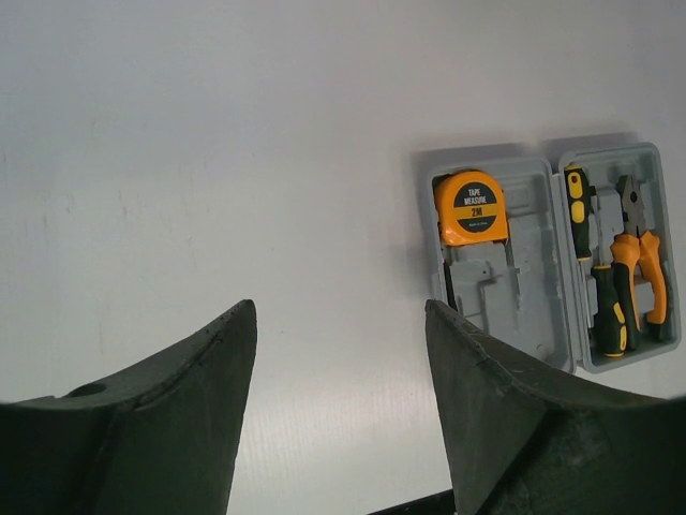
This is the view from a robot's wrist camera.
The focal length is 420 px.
How far past the fingertips, in the pointing direction, is the tape measure at (470, 199)? Round it. Tell me briefly. -> About 0.17 m, forward only.
Left or right of the claw is the pliers at (635, 247)? Tell me briefly. -> From what I can see, right.
distance from camera to the pliers at (635, 247)? Round it. Tell me briefly. -> Maybe 0.38 m.
The gripper must shift which way to line up with the tool case at (522, 289), left or right? Answer in a sentence. -> Pretty sure it's right.
What advance is still needed to bring the fingertips level with the tool case at (522, 289)? Round it. Tell me briefly. -> About 0.13 m, forward only.
Find the left/right offset of the tape measure at (470, 199) relative to the tips of the gripper. Round it. Tell me briefly. -> Just about 0.10 m right.
